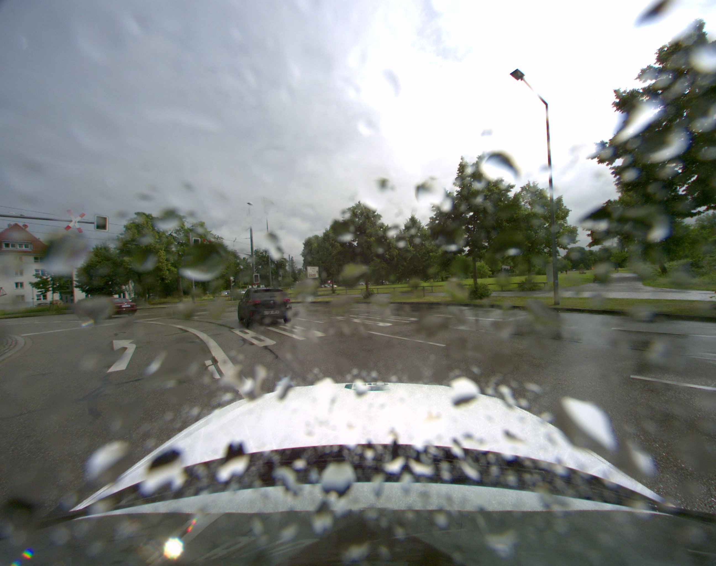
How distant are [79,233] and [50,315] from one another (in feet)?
79.4

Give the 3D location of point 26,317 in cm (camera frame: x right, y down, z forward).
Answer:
(-3738, 399, 2971)

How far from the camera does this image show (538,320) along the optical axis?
29.9 feet

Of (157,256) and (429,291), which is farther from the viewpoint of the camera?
(157,256)

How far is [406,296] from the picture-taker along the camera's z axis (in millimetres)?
24255

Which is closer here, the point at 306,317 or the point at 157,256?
the point at 306,317

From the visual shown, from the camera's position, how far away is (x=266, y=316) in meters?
9.93

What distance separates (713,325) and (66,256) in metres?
95.4

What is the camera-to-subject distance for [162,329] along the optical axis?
11236 millimetres

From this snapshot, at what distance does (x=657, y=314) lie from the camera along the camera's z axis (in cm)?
911

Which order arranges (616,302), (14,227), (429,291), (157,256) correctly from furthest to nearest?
(14,227)
(157,256)
(429,291)
(616,302)

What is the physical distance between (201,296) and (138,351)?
44711mm

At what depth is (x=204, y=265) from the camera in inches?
1963

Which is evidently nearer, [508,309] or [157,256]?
[508,309]

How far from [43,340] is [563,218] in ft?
100

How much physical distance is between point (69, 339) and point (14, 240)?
80.3m

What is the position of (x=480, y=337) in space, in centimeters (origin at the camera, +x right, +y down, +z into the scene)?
(302, 142, 687)

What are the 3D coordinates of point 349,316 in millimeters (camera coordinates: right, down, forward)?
(-643, 1591, 12460)

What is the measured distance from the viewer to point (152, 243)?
108 ft

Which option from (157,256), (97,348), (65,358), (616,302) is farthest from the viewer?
(157,256)

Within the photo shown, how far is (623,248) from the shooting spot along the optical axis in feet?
106

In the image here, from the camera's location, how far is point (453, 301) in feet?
55.8

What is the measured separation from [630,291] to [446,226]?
11376 mm
